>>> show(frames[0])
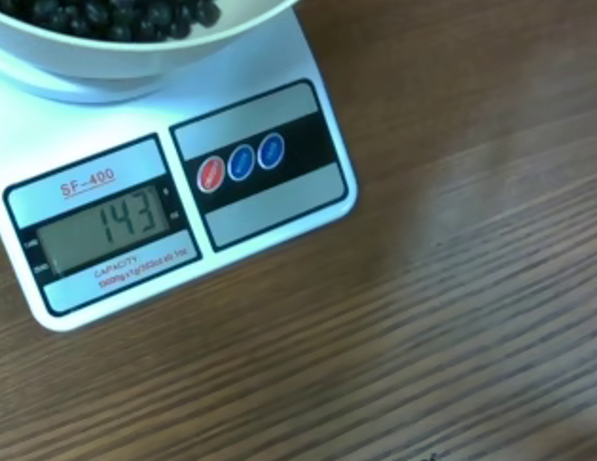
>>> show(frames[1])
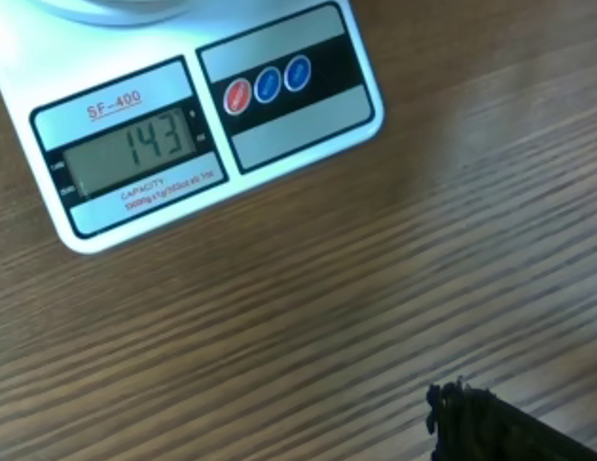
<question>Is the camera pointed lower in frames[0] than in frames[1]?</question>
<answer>no</answer>
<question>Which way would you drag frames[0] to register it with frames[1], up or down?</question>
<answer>up</answer>
